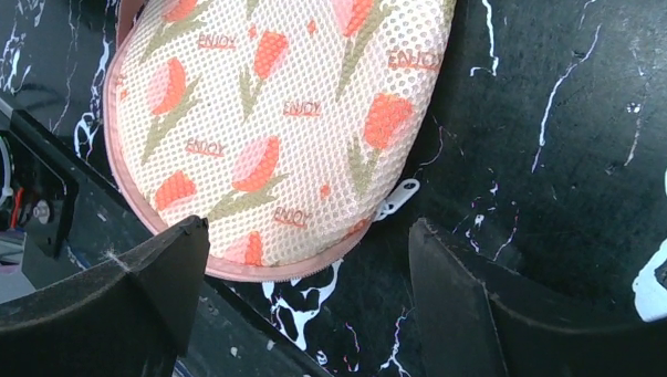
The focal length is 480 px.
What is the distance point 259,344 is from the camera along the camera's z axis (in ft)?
0.866

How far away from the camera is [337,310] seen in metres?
0.230

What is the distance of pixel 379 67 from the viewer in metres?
0.177

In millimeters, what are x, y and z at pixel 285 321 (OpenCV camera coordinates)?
(-25, 68, 249)

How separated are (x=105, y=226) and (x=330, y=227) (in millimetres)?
224

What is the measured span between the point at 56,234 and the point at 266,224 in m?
0.250

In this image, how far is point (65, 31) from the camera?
35.5 centimetres

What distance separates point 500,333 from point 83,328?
64 mm

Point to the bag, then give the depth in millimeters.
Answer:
(303, 66), 202 millimeters

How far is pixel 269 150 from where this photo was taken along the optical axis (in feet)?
0.694

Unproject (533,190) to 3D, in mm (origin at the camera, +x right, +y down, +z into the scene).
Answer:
(73, 1, 176)

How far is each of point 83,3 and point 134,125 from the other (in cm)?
15.9

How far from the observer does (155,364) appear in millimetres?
106

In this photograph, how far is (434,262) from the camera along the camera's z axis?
0.377 ft

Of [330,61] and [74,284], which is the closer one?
[74,284]

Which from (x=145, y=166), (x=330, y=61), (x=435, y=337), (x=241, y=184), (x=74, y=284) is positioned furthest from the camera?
(x=145, y=166)

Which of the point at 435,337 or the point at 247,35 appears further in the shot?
the point at 247,35

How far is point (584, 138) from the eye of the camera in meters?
0.165
